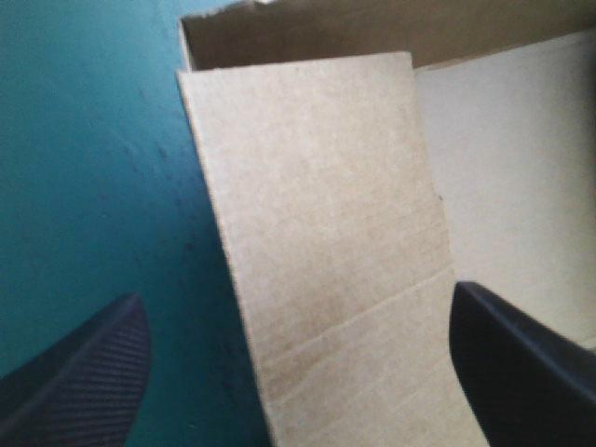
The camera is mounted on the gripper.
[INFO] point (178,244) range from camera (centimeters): 24.3
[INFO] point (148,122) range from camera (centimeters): 23.9
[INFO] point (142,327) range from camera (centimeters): 11.4
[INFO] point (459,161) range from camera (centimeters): 25.6
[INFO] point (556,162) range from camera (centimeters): 26.3
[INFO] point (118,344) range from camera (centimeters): 10.1
